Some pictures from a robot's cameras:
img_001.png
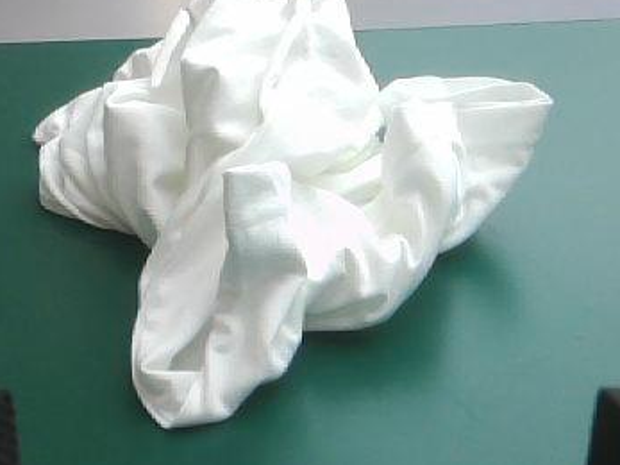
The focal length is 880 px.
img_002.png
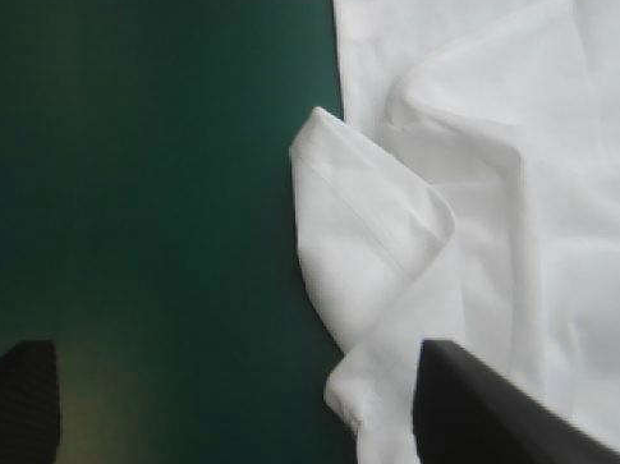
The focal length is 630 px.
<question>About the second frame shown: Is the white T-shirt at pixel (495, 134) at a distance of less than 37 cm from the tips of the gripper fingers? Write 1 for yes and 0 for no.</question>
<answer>1</answer>
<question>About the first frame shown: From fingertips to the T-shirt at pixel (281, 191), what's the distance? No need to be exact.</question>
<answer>Roughly 21 cm</answer>
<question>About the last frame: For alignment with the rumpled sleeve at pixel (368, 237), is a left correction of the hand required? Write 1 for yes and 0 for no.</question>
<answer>0</answer>
